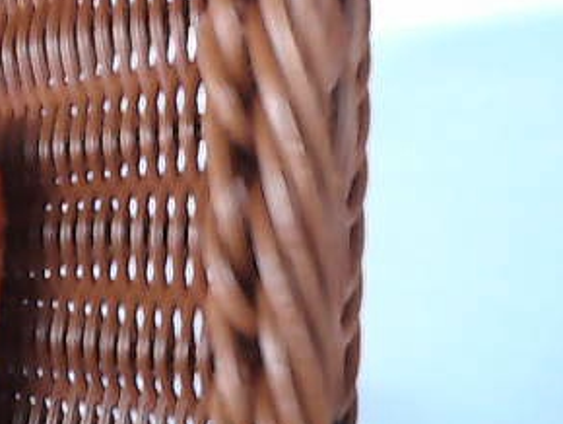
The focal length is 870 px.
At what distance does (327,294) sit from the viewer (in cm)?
10.2

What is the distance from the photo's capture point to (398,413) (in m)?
0.31

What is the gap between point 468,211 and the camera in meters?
0.33

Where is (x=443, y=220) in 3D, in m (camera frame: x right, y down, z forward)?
(0.062, 0.003, 0.333)

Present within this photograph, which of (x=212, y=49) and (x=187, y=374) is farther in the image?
(x=187, y=374)

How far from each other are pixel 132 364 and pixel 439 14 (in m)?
0.24

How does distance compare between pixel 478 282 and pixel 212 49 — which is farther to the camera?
pixel 478 282

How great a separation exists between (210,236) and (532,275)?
0.23m

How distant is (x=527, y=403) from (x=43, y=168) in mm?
176

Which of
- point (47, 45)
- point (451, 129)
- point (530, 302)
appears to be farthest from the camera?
point (451, 129)

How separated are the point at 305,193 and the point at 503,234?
0.768ft

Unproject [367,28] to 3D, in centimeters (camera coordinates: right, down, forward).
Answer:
(1.3, -2.7, 13.1)

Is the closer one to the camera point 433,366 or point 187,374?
point 187,374

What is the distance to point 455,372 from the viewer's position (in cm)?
30.6

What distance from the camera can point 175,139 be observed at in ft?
0.63

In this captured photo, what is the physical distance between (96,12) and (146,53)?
0.064ft

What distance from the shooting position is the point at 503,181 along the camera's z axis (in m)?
0.33

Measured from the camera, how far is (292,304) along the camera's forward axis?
0.325 ft

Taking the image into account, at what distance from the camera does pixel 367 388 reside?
1.045 feet

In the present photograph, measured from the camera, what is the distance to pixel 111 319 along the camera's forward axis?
7.71 inches

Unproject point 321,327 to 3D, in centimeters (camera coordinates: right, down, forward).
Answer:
(0.5, 1.3, 10.1)

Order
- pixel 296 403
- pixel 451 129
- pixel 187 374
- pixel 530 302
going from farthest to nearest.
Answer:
pixel 451 129 → pixel 530 302 → pixel 187 374 → pixel 296 403

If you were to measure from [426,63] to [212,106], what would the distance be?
0.912ft
